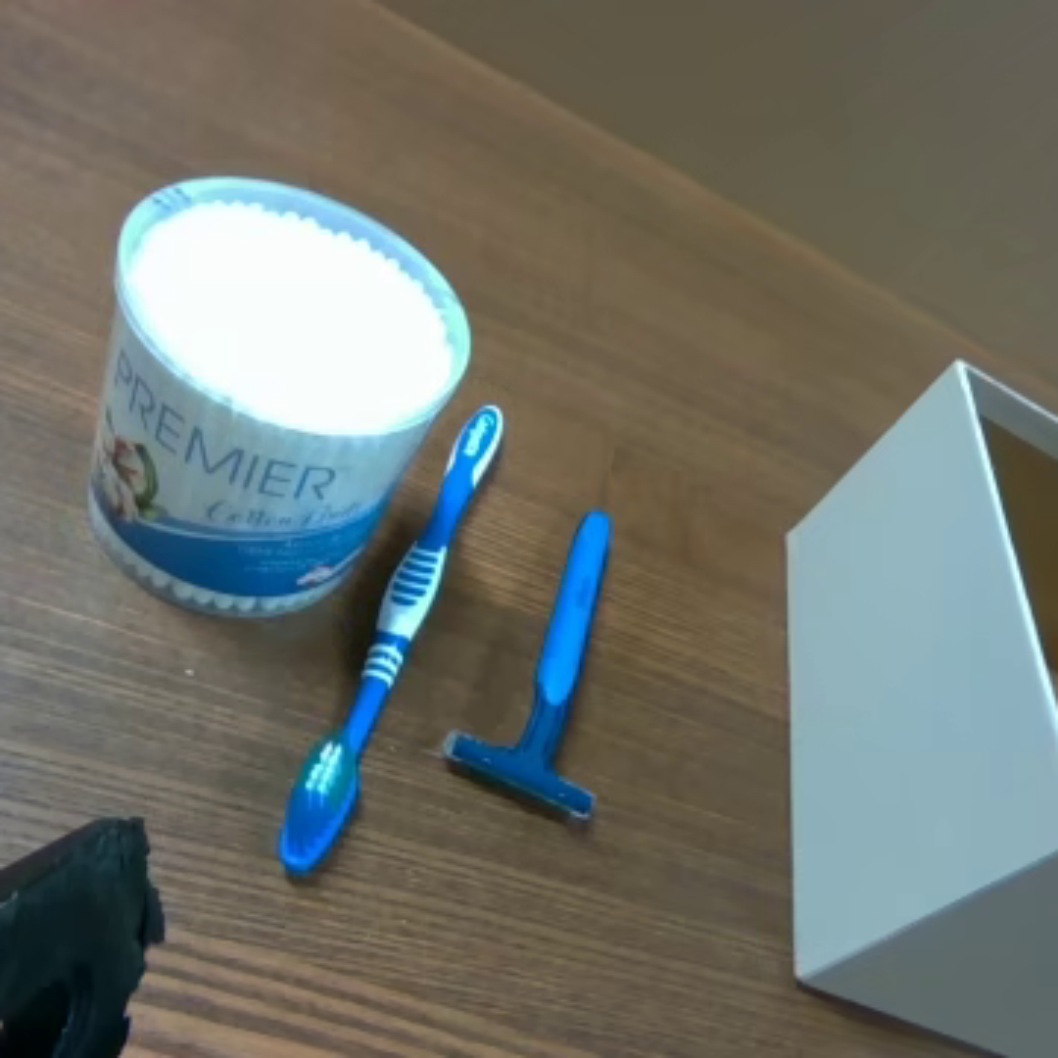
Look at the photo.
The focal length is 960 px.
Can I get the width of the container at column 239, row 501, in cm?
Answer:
7.0 cm
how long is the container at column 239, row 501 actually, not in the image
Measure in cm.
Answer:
10.9 cm
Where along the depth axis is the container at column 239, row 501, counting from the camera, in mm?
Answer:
217 mm
